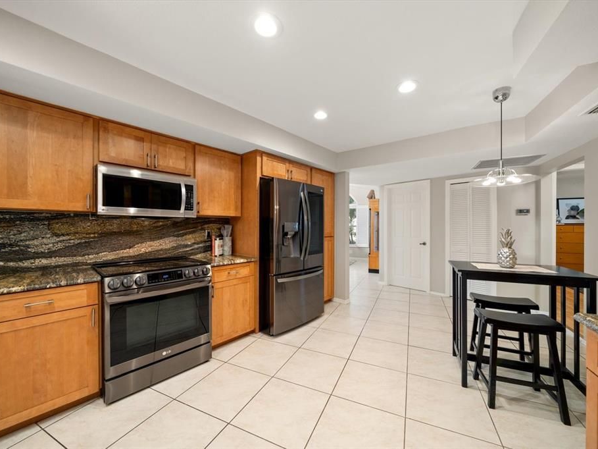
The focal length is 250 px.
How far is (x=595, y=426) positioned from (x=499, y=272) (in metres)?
1.17

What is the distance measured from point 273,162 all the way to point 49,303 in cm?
235

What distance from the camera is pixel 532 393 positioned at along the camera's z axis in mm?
1870

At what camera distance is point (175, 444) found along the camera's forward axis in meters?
1.50

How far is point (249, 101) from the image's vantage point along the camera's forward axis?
7.89 feet

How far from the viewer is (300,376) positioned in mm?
2148

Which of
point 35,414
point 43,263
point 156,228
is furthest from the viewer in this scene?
point 156,228

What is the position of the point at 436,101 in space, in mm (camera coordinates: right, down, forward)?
(1324, -1180, 2329)

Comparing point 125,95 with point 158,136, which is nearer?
point 125,95

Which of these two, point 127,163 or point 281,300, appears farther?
point 281,300

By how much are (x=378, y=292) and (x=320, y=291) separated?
6.29 ft

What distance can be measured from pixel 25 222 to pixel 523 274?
13.2 feet

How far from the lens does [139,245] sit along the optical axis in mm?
2596

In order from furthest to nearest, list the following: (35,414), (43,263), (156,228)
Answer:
(156,228) > (43,263) > (35,414)

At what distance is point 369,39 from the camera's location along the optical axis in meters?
1.59

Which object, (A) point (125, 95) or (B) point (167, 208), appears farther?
(B) point (167, 208)

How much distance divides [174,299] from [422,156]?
10.9 ft

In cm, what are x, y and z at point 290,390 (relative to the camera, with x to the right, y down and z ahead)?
(-6, 132, 197)

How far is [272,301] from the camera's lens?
2.92 meters

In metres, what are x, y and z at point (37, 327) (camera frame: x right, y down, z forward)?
(-1.67, 0.66, 1.65)

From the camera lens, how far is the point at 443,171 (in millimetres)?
3982

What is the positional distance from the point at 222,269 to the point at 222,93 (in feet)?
5.60

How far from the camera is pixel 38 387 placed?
1.66 m
